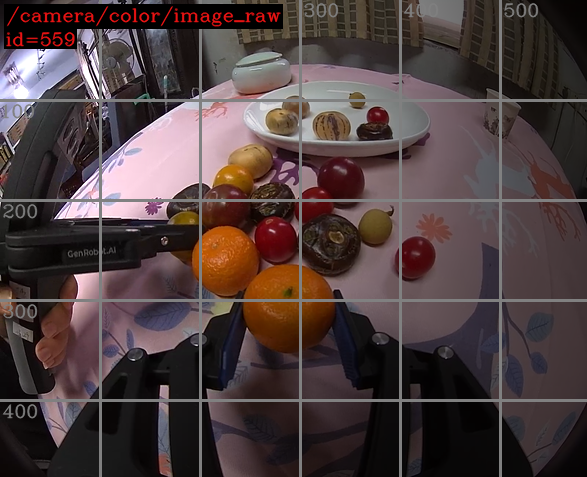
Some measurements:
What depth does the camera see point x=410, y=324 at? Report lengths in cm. 12.5
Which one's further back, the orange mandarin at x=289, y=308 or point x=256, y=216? point x=256, y=216
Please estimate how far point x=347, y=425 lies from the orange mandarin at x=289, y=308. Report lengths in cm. 8.5
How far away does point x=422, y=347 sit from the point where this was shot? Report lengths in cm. 11.4
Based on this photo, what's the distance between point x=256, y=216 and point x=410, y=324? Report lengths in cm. 13.9
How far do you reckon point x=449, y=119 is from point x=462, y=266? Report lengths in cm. 29.9
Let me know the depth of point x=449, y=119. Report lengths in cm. 27.5
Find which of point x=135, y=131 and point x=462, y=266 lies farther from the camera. point x=135, y=131
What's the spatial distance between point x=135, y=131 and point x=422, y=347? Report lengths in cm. 212.4
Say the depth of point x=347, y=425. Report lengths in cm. 9.4
